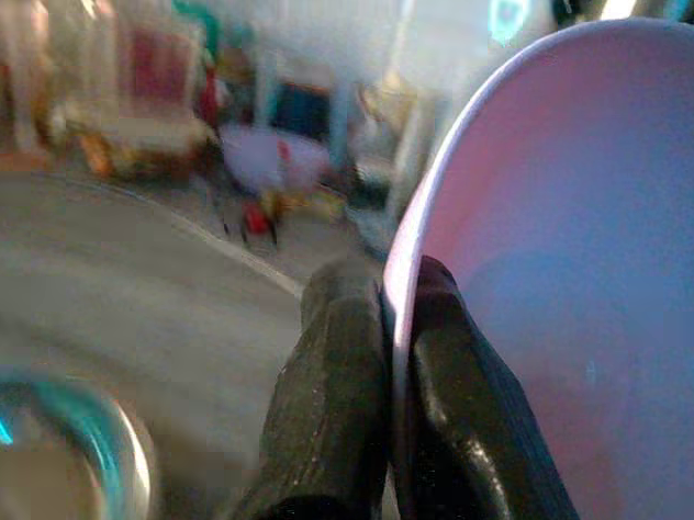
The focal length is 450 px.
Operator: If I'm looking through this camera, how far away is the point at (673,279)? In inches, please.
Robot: 5.4 in.
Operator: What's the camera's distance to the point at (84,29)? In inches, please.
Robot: 18.2 in.
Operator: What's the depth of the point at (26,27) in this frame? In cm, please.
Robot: 42.6 cm.
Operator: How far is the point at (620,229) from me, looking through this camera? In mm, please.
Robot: 132 mm.
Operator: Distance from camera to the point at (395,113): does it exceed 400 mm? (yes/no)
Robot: Yes.
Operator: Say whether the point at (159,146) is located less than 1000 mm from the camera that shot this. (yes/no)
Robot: Yes.
